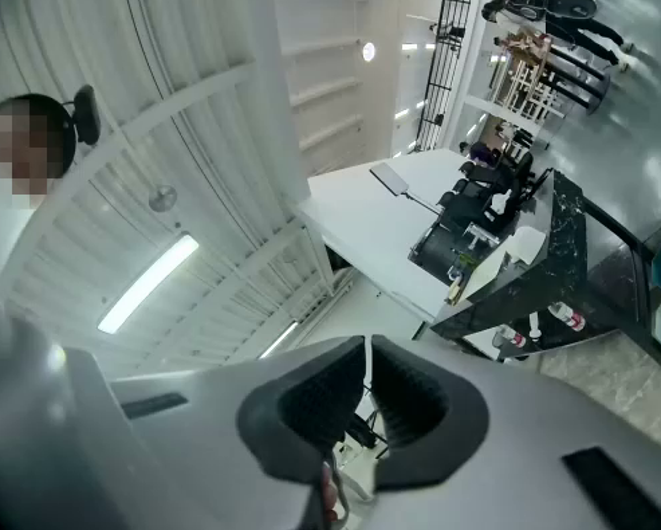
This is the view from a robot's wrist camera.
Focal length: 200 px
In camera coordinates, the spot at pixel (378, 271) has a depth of 2.27 meters.
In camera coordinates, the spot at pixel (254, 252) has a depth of 2.89 meters.
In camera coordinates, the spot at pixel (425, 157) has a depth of 3.92 meters.
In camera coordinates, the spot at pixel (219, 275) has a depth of 2.67 meters.
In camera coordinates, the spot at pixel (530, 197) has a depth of 1.85 meters.
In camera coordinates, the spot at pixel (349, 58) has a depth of 4.58 meters.
